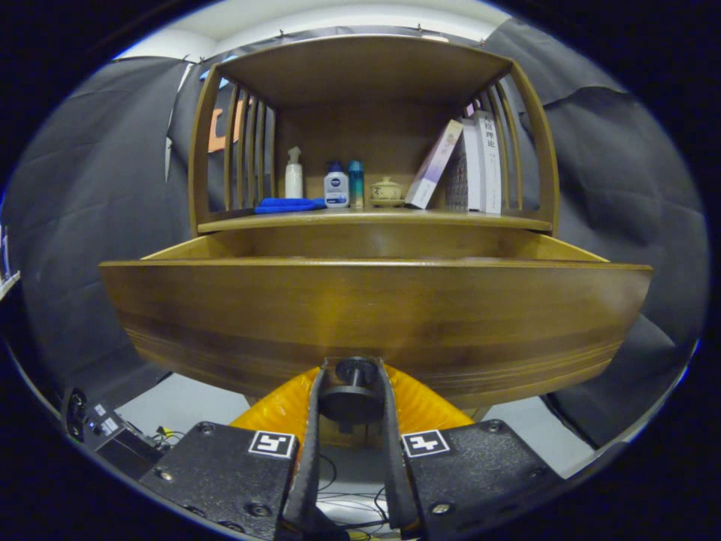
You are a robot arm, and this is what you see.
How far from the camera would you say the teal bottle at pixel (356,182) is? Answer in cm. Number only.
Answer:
55.4
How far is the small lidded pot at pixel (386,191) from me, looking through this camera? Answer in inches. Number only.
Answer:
20.1
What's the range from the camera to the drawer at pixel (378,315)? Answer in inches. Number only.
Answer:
5.3
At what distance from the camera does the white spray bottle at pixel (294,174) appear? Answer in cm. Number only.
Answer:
54.1
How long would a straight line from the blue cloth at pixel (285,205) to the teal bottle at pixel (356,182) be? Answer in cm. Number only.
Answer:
19.1
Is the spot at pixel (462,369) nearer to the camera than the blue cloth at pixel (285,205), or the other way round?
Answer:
spot at pixel (462,369)
